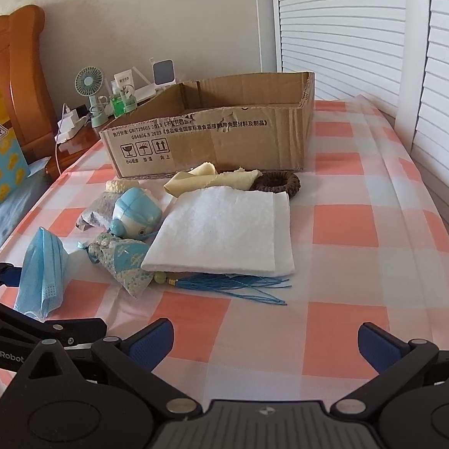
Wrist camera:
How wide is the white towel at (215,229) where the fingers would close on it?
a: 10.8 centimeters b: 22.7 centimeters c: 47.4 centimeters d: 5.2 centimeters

a

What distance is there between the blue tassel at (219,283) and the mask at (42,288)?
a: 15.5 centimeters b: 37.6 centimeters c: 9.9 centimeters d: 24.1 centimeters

a

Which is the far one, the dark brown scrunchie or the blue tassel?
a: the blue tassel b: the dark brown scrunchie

b

